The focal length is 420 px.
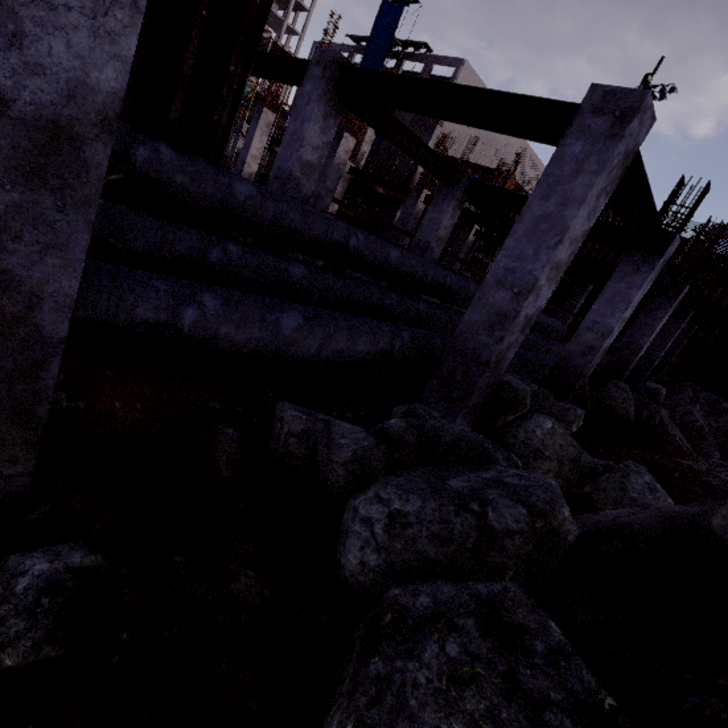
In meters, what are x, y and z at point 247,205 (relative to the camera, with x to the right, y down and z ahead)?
(-1.44, -1.96, 5.19)

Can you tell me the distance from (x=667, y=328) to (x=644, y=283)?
10.00 metres

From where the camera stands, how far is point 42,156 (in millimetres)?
1432

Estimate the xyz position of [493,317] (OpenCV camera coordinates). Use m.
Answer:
(1.57, -0.56, 5.17)

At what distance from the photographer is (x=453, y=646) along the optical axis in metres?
1.56

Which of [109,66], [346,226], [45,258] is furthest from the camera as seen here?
[346,226]

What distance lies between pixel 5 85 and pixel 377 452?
249 cm

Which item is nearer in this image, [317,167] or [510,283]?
[510,283]

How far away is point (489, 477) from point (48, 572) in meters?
2.17

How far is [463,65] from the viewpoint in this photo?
4037cm

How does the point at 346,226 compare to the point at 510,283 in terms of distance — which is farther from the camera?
the point at 346,226

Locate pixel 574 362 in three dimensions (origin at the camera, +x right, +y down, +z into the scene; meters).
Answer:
(4.51, -0.03, 9.20)

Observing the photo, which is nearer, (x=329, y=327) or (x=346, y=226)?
(x=329, y=327)

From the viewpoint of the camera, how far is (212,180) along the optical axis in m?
4.79

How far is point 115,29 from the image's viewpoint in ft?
4.58

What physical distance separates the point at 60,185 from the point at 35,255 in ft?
0.92

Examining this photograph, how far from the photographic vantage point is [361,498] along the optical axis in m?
2.34

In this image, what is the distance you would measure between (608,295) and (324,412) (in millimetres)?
7031

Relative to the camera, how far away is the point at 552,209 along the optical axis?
4.80 metres

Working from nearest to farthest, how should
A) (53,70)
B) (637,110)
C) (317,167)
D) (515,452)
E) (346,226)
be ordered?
(53,70), (637,110), (515,452), (346,226), (317,167)

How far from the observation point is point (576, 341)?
9.19 metres

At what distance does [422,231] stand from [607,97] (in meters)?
7.33

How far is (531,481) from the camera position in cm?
250
